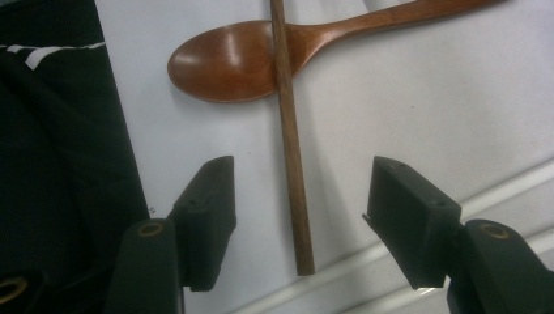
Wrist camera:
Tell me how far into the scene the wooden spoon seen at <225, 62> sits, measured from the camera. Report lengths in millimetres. Looks like 130 mm.
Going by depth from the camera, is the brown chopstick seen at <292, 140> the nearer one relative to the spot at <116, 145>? yes
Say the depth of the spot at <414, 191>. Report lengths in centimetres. Roughly 7.1 cm from the viewpoint.
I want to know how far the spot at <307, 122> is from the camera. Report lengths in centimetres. 14.2 cm from the camera.
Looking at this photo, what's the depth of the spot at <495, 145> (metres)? Its depth is about 0.137 m.
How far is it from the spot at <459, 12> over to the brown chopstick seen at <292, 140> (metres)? They're about 0.110 m apart.
